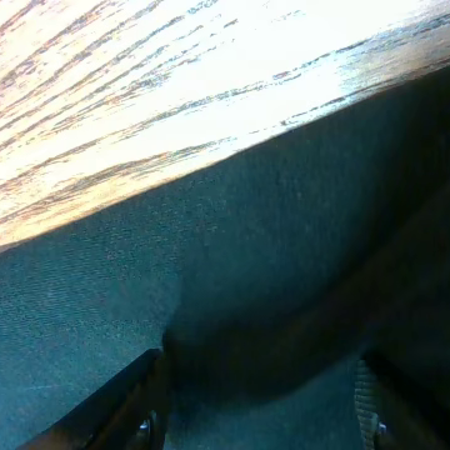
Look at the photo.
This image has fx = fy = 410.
Prompt: Would you say the shirt at 430,250 is left or right of the gripper?
Response: right

Prompt: Along the approach vector, what's the offset from the TCP to the shirt at 430,250?
Response: around 0.6 cm

